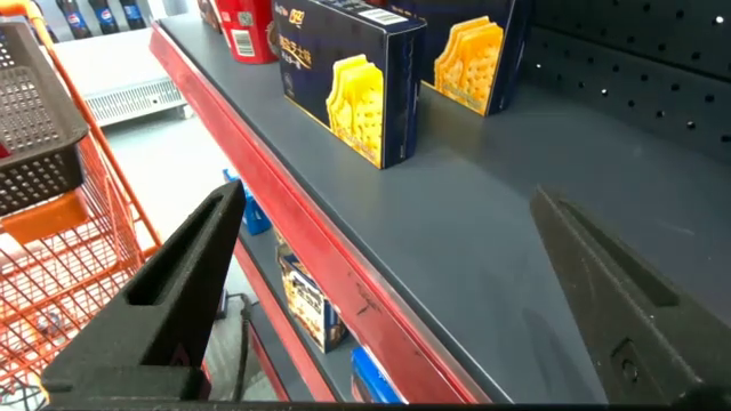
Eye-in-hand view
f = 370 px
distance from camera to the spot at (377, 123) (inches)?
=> 11.3 inches.
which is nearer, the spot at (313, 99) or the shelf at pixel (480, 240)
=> It looks like the shelf at pixel (480, 240) is nearer.
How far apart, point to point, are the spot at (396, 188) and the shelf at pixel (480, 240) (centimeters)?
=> Around 7.5 centimeters, point to point.
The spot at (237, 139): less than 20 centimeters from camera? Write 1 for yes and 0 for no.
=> 0
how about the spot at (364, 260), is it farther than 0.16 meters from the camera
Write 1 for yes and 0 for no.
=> 1
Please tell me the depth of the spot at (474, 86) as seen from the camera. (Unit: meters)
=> About 0.361 meters from the camera.
